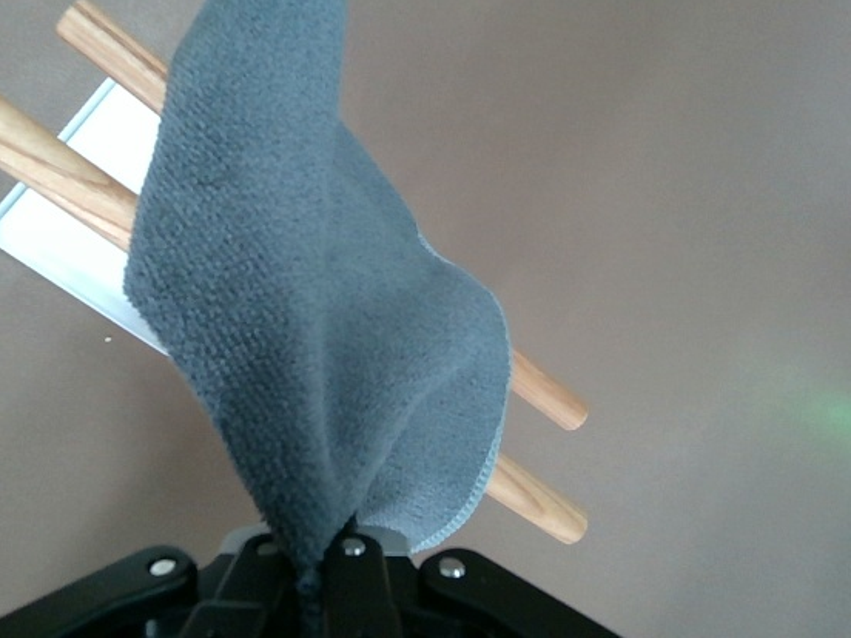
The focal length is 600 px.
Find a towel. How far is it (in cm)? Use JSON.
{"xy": [304, 301], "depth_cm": 12.3}
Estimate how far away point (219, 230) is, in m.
0.120
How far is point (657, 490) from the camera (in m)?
0.396
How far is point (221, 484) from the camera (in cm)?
29.5
